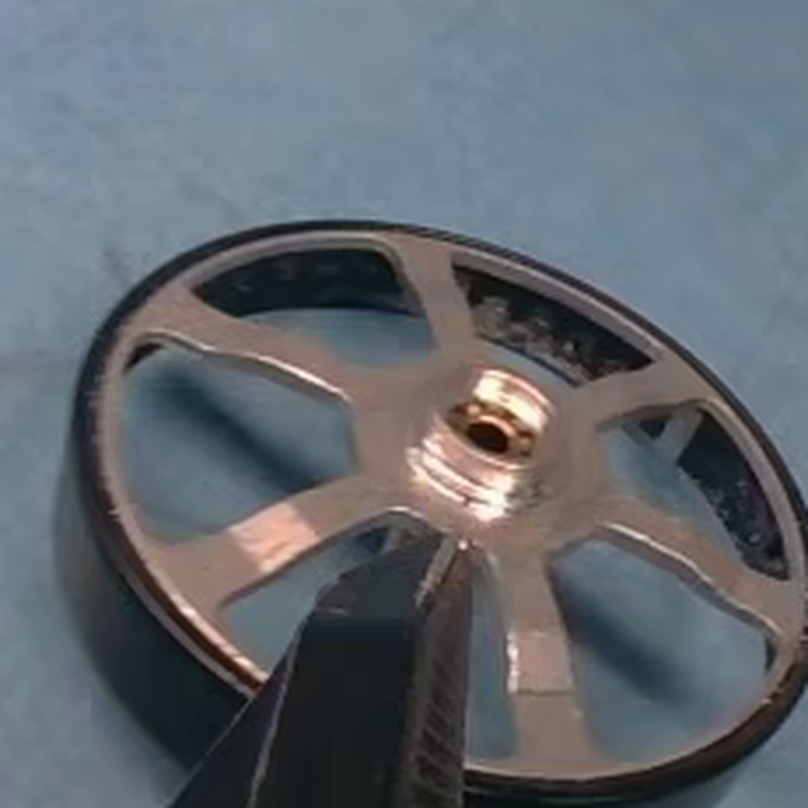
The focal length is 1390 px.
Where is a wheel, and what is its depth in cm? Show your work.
Location: (494, 435)
Endpoints: (79, 391), (798, 694)
Size in pixels = √((798 - 79)² + (694 - 391)²) = 780 px
Physical size ≈ 8.3 cm
Distance from the camera = focal length × physical size / size in pixels = 1390 × 8.3 / 780 = 14.8 cm
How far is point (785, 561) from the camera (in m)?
0.157
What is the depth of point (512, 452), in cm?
15.0
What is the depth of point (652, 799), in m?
0.138
